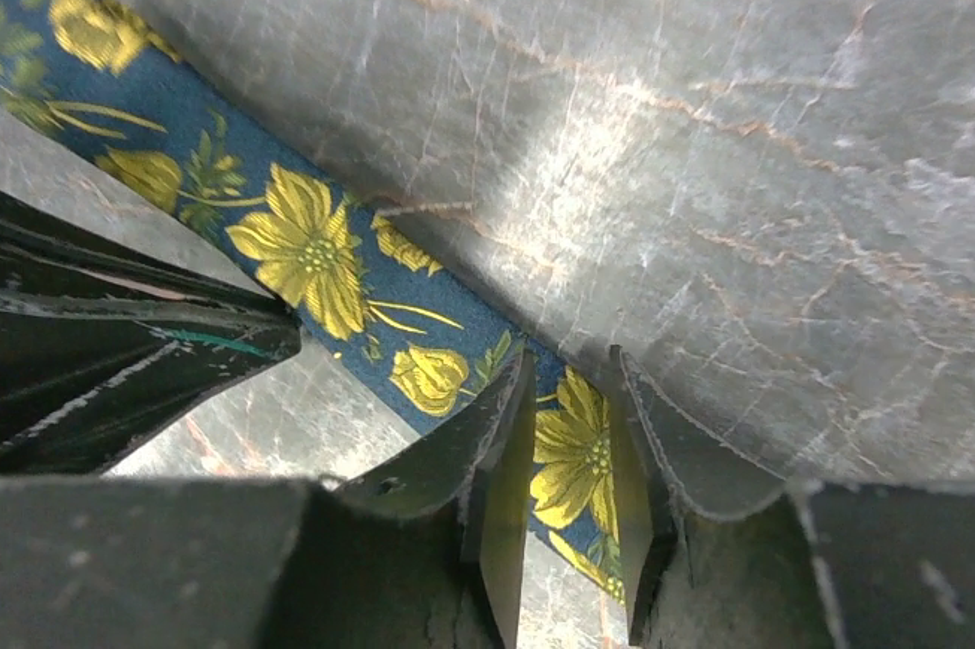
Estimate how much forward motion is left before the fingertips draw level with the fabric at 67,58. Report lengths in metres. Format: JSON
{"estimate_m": 0.058}
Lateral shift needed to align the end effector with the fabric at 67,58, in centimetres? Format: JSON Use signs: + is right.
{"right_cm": -12.0}
